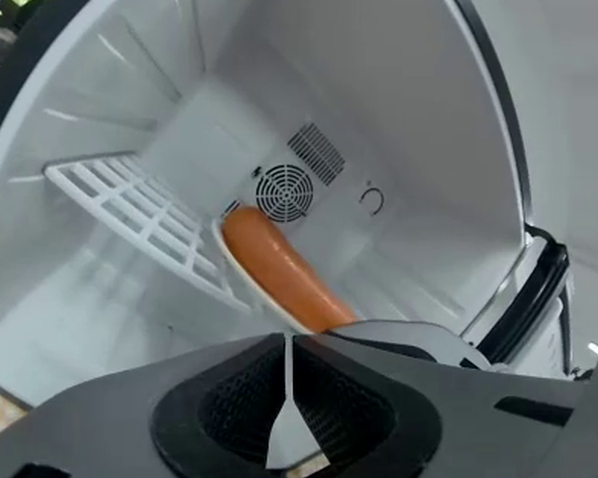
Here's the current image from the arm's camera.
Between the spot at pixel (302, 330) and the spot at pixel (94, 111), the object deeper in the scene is the spot at pixel (302, 330).
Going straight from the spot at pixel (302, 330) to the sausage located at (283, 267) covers 0.06 m.
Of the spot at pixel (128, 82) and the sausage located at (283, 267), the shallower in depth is the spot at pixel (128, 82).
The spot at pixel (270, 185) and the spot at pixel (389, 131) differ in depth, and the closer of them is the spot at pixel (389, 131).
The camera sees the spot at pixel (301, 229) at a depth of 0.34 m.
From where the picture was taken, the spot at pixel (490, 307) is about 0.22 m away.
